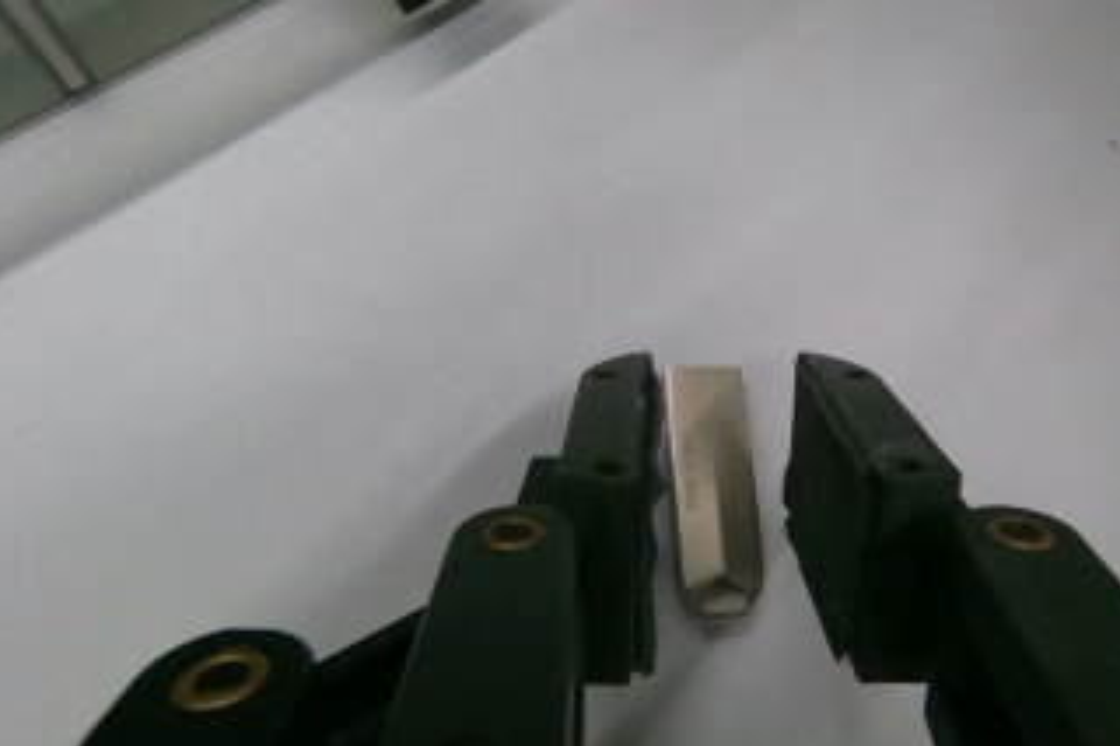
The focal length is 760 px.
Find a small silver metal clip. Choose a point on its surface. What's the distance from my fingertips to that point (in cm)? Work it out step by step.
Where the fingertips would meet: pixel (739, 434), depth ≈ 11.2 cm
Small silver metal clip: pixel (715, 509), depth ≈ 10.8 cm
Ahead = object depth - fingertip depth = 10.8 - 11.2 = -0.4 cm
Right of the fingertips ≈ -0.4 cm
Down from the fingertips ≈ 1.1 cm
Straight-line distance = √(ahead² + right² + down²) = √((-0.4)² + (-0.4)² + 1.1²) = 1.2 cm
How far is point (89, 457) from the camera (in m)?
0.10
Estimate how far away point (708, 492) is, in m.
0.11
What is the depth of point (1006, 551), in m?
0.07
